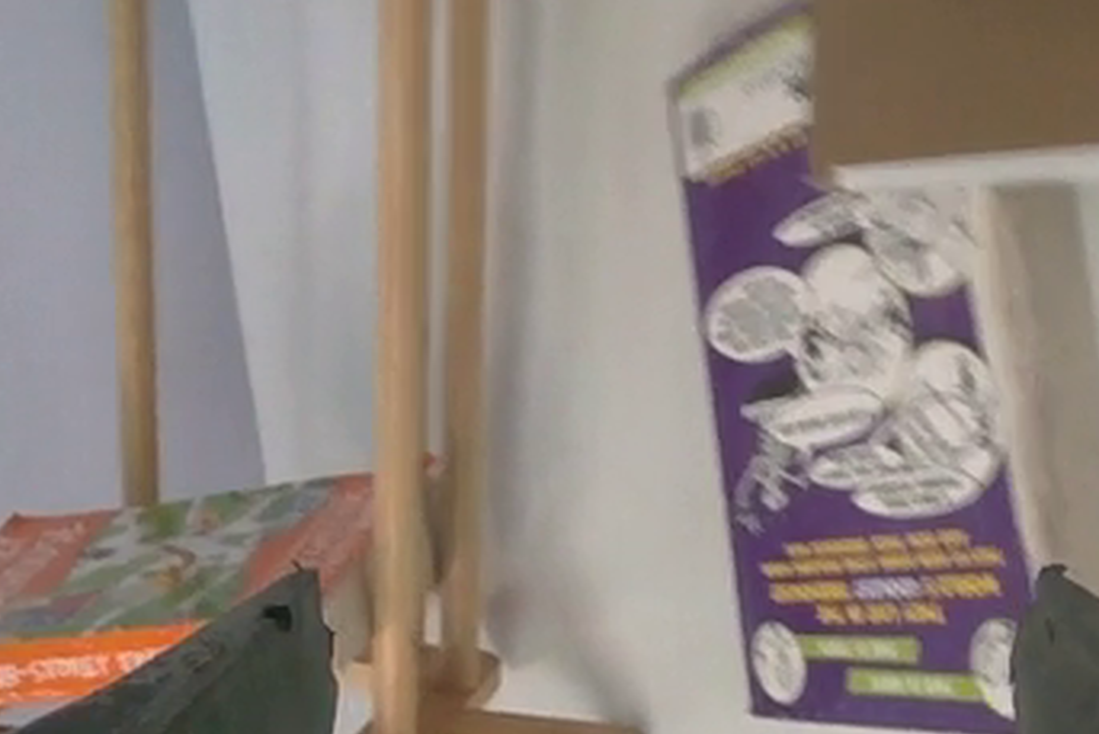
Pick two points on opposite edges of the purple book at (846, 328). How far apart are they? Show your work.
True span: about 19.3 cm
Opposite edges: (801, 12), (903, 726)
Span in the image = sqrt((903 - 801)^2 + (726 - 12)^2) = 721 px
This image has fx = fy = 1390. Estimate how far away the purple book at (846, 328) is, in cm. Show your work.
Depth = focal length * true span / span in the image = 1390 * 19.3 / 721 = 37.2 cm
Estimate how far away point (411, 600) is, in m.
0.46
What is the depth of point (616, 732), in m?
0.50
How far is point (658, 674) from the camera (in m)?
0.49
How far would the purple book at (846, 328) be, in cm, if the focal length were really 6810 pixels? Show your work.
Depth = focal length * true span / span in the image = 6810 * 19.3 / 721 = 182.3 cm
